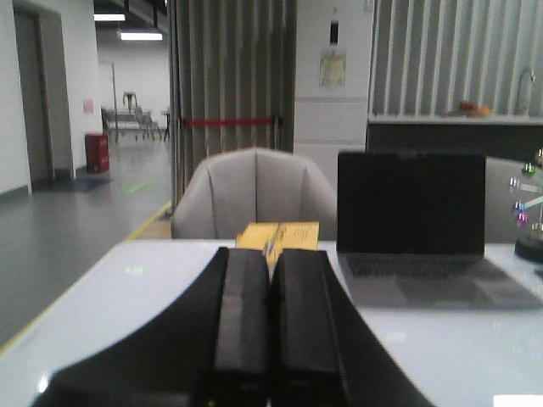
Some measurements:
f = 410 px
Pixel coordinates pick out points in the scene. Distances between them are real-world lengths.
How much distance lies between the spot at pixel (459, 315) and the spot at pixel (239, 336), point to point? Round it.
about 25 inches
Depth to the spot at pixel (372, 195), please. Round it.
about 33 inches
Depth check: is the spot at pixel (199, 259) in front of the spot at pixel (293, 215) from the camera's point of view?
yes
